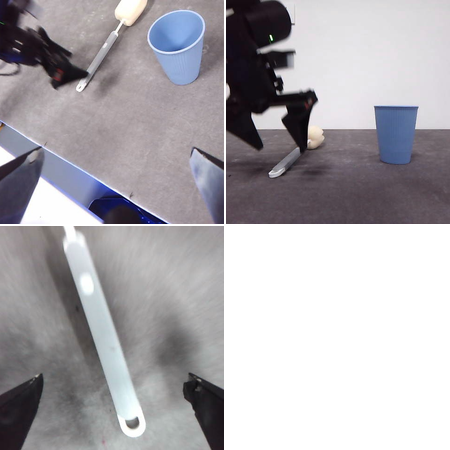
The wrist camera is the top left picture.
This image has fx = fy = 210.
Input: Please tell me the depth of the cup brush at pixel (x=106, y=48) as seen from the camera. In cm, please.
Output: 49.5 centimetres
Input: Need to know how much deeper the surface at (x=66, y=110) is than the surface at (x=176, y=102). In cm, please.
Output: 10.1 centimetres
Input: Which is nearest the camera out of the surface at (x=97, y=92) and the surface at (x=176, y=58)?
Output: The surface at (x=176, y=58)
Input: Along the viewing direction, how far away is the surface at (x=211, y=53)? In cm, please.
Output: 38.7 centimetres
